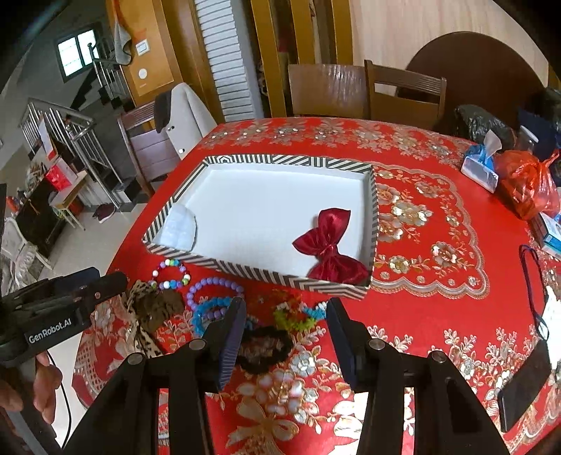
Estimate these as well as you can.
what depth is the red bow located at (328,238) at
(in cm) Digits only.
Answer: 26.3
please estimate depth for the dark scrunchie located at (264,346)
(in cm) Digits only.
Answer: 20.9
Which one is closer up, the striped box located at (259,271) or the point at (382,235)?
Answer: striped box located at (259,271)
What is the Euclidean distance between the striped box located at (259,271) and the dark scrunchie located at (264,346) in cm? Digits only.
Answer: 8.2
Checking: how far is the point at (239,407) from my camera right now in cm? Digits only.
Answer: 17.9
Give the depth of the point at (404,128) relative to the camera. (in cm) Digits only.
Answer: 48.7
how far is the point at (415,162) from the red bow located at (328,238) in real life
(in cm) Digits only.
Answer: 31.5
What depth does the camera see the point at (444,175) at in cm? Digits only.
Answer: 35.3
